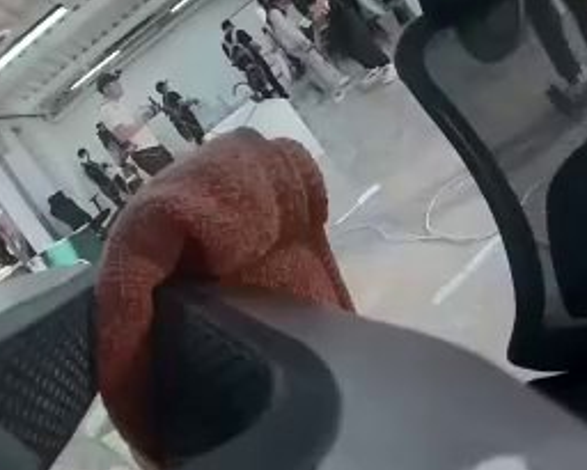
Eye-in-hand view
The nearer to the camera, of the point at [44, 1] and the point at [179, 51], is the point at [44, 1].
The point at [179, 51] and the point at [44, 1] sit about 2.52 metres from each other.
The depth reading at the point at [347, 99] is 3.89 metres.
